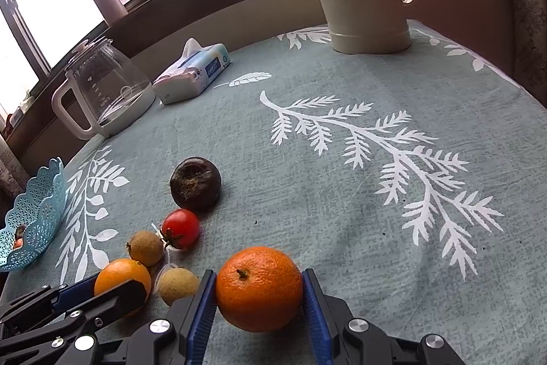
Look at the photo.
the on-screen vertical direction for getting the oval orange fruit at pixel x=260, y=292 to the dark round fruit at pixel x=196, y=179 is up
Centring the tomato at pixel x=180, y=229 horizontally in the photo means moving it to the right.
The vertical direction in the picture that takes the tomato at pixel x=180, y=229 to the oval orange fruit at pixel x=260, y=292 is down.
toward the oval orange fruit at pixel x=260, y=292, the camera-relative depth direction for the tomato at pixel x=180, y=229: closer
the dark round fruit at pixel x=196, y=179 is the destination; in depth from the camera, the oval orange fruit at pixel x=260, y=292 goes farther
